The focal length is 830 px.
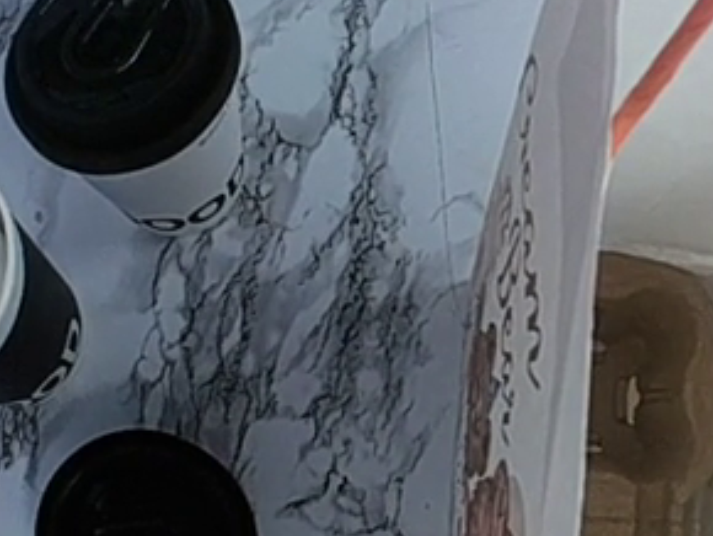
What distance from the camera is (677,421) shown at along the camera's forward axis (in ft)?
1.011

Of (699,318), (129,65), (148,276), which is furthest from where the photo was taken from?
(148,276)

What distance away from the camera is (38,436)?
1.176ft

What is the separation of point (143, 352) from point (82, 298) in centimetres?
4.1

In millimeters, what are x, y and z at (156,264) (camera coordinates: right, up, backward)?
(-93, 1, -381)

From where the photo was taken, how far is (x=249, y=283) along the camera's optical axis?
0.376m

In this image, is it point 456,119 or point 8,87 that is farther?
point 456,119

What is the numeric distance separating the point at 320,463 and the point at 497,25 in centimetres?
23.4

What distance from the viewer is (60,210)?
390mm

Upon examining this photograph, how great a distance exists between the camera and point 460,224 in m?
0.380

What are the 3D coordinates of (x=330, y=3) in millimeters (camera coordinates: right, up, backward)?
(-16, 137, -420)

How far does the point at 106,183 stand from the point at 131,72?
0.137 feet

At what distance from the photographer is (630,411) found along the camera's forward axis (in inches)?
12.64

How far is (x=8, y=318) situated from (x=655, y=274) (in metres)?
0.247

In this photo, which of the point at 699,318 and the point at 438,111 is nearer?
the point at 699,318

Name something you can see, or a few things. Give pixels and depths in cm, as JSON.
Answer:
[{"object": "brown cardboard cup carrier", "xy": [660, 453], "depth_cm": 31.0}]

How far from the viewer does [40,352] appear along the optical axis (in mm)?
312

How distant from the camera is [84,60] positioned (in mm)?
275
